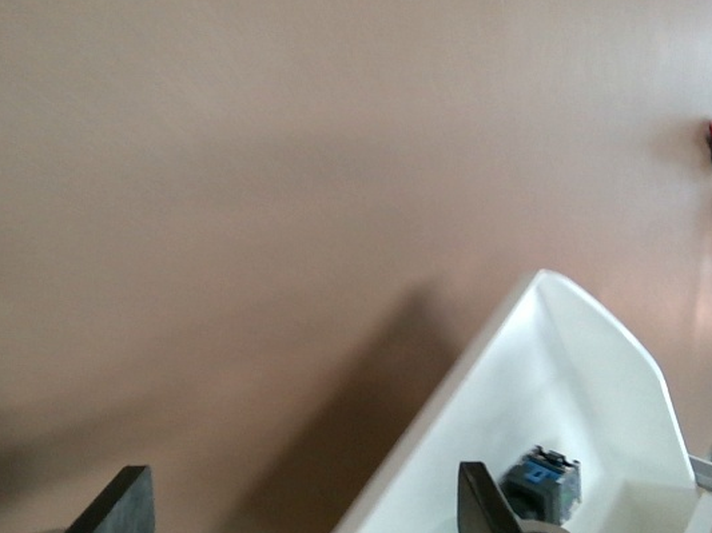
Guess how far the drawer wall at x=537, y=353 is from the lens.
Answer:
Along the camera's viewing axis, the drawer wall at x=537, y=353 is 13.1 in out.
How much more distant from the viewpoint is the spot at x=482, y=318 than the spot at x=242, y=189?
Answer:
How much farther the spot at x=482, y=318 is than the spot at x=242, y=189 from the camera: 5.8 in.
What's the z-distance of the spot at x=172, y=193 from the camera?
Answer:
Looking through the camera, the spot at x=172, y=193 is about 9.5 in away.
I need to know which of the spot at x=193, y=333 and the spot at x=597, y=345 is farther from the camera.
Answer:
Comparing how far the spot at x=193, y=333 and the spot at x=597, y=345 are from the camera, the farther is the spot at x=597, y=345.
What's the camera depth reading for the spot at x=230, y=253?
Answer:
The spot at x=230, y=253 sits 10.4 in from the camera.
What's the depth of the spot at x=135, y=266 in this frame?
Answer:
Along the camera's viewing axis, the spot at x=135, y=266 is 9.3 in out.
